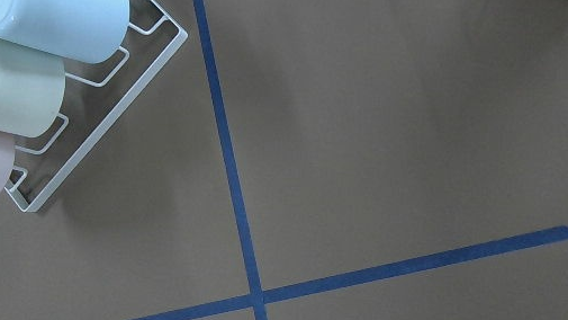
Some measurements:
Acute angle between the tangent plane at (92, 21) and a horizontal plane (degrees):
68°
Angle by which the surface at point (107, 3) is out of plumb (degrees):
28°
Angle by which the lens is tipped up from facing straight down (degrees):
19°
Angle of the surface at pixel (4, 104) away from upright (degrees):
28°
